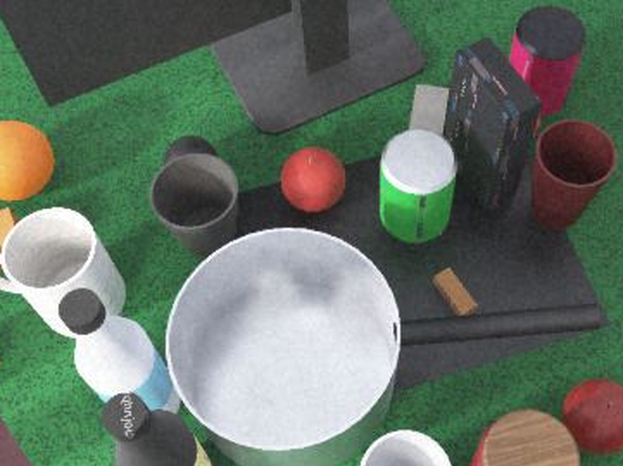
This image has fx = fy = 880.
Can you tell how far point 339,192 is from the camera?
A. 35.6 inches
B. 71.6 inches

A. 35.6 inches

The can at pixel 547,54 is how far from the camera?
A. 65.3 inches
B. 122.5 inches
C. 34.8 inches

C. 34.8 inches

Camera distance of point 280,308?
A. 67.1 inches
B. 18.1 inches
C. 34.9 inches
D. 129.0 inches

C. 34.9 inches

I need the actual distance from the mug at pixel 52,261 to the block at pixel 454,292, not the on-screen one.
A. 4.1 inches
B. 15.9 inches
C. 8.1 inches

B. 15.9 inches

Range to the block at pixel 454,292?
A. 59.3 inches
B. 34.2 inches

B. 34.2 inches

Next, the distance between point 280,308 and point 76,384.
A. 8.1 inches
B. 13.1 inches

A. 8.1 inches

How far is the mug at pixel 52,261 from where the picture was taken?
A. 35.3 inches
B. 24.8 inches

A. 35.3 inches

